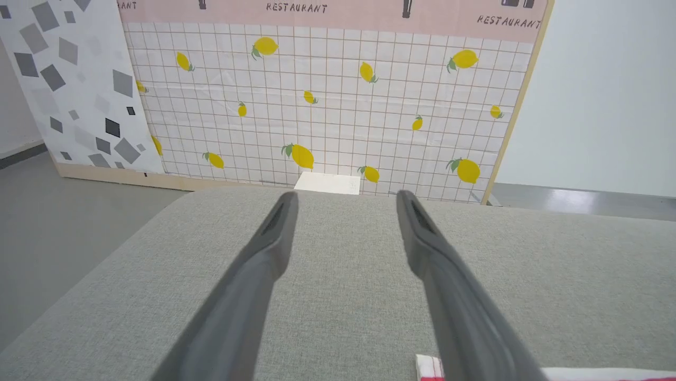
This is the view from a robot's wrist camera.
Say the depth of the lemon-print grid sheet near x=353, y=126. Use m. 0.870
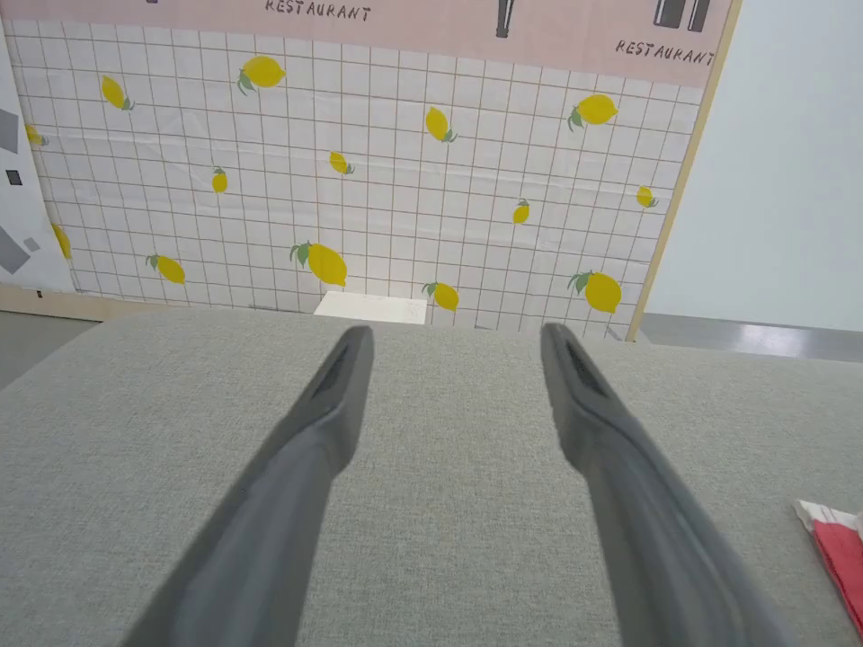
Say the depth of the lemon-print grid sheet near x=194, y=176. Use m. 0.850
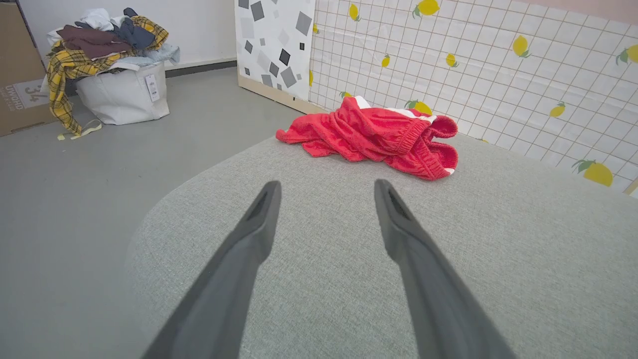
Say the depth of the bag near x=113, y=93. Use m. 1.008
